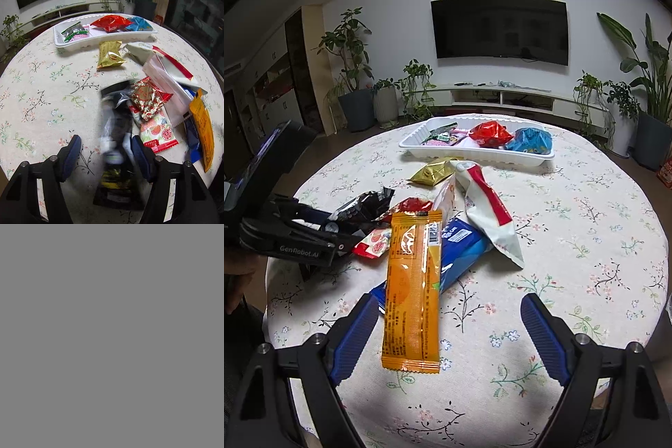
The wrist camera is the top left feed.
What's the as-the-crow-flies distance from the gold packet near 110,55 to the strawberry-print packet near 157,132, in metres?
0.162 metres
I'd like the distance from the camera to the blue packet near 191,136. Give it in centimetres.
Maybe 13.5 centimetres.
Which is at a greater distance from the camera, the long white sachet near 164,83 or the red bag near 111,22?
It would be the red bag.
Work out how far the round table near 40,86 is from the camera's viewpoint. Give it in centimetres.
Around 17.6 centimetres.
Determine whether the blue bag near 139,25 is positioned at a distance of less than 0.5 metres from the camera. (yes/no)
yes
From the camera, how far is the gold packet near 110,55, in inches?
Maybe 7.4 inches.
